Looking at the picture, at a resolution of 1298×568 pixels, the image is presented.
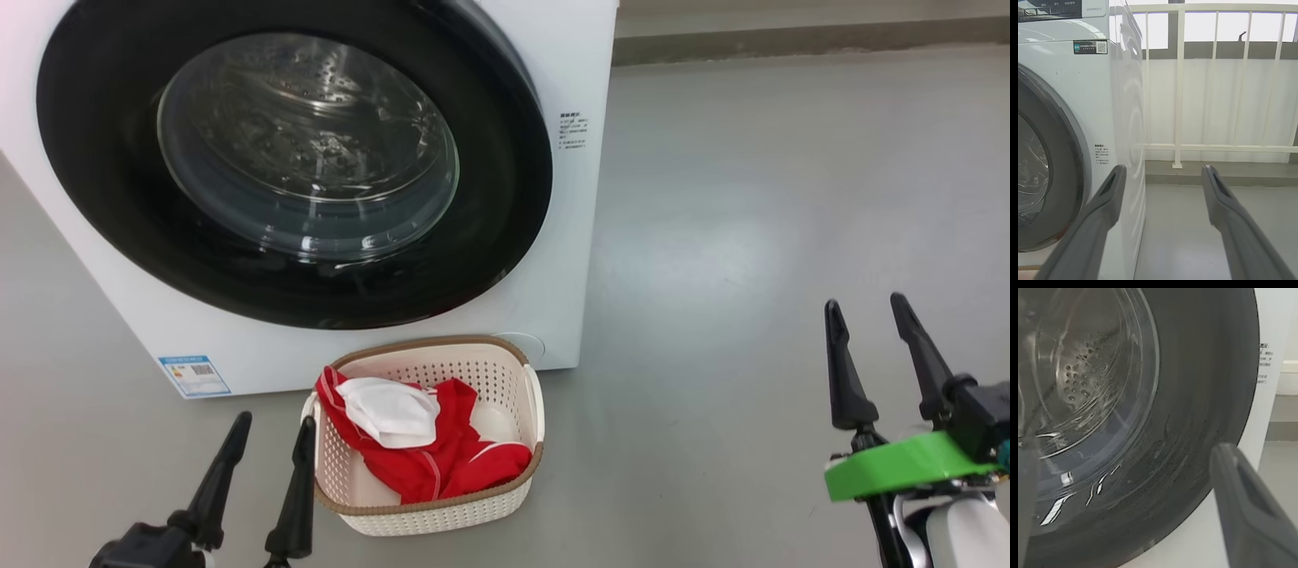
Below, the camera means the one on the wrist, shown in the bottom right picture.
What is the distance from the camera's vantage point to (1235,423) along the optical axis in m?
0.456

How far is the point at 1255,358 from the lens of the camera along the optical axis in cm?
42.7

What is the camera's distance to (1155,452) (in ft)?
1.550

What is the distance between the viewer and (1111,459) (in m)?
0.498

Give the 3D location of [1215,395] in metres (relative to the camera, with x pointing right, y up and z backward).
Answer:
(0.058, 0.032, -0.446)

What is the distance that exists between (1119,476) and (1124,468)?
10 millimetres

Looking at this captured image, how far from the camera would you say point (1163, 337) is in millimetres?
427

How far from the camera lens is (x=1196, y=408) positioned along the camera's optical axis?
45.2 centimetres

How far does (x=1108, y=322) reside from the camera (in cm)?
43.5

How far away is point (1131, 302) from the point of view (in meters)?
0.414

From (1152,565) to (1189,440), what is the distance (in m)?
0.192

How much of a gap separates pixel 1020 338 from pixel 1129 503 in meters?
0.208

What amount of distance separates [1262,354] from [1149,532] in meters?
0.227

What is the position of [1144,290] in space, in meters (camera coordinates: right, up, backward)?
(-0.011, 0.127, -0.401)

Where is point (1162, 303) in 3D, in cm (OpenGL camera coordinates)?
(0.4, 11.6, -40.7)

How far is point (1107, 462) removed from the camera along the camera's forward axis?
19.69 inches
